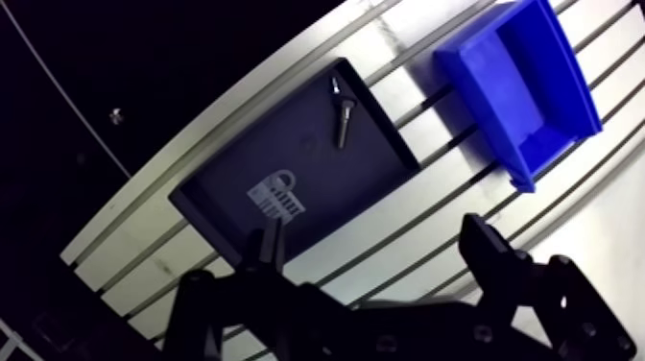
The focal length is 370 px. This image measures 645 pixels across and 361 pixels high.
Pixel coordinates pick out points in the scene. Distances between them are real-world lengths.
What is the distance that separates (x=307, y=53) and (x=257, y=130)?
85 mm

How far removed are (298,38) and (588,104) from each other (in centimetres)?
28.1

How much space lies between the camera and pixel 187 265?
0.40 metres

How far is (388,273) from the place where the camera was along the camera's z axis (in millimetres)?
405

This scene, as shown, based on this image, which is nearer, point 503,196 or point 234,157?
point 234,157

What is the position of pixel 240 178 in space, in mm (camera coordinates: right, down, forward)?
(-66, -6, 355)

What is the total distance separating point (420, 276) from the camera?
16.04 inches

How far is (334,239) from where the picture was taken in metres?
0.39

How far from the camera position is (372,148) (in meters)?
0.35

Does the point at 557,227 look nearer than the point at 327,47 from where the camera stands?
No

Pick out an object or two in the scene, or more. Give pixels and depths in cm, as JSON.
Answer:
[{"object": "pale label", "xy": [276, 199], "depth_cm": 36.3}]

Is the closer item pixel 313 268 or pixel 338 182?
pixel 338 182

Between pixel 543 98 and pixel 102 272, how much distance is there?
1.821ft

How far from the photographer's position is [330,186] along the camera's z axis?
1.179 feet

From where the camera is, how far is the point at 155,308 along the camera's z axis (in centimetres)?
42.4

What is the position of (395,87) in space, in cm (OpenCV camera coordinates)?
(8.2, -9.0, 33.2)

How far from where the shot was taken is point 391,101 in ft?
1.10

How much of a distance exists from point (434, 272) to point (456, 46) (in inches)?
10.15
